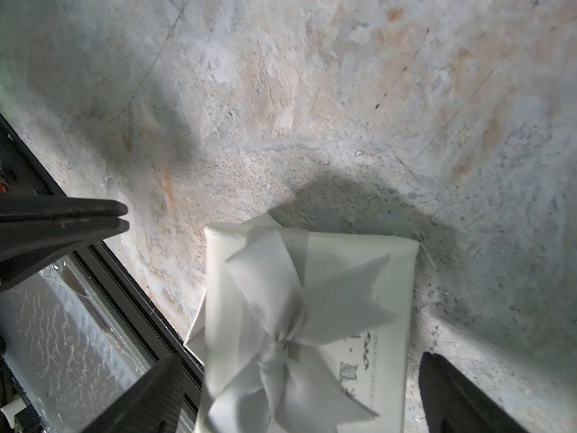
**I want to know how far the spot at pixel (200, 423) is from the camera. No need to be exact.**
10cm

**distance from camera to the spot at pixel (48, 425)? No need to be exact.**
46cm

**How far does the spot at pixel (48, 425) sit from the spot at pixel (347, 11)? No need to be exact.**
67cm

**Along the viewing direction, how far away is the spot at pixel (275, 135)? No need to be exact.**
13cm

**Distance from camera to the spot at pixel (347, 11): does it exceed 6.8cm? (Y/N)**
Y

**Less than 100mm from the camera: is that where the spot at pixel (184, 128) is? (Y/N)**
N

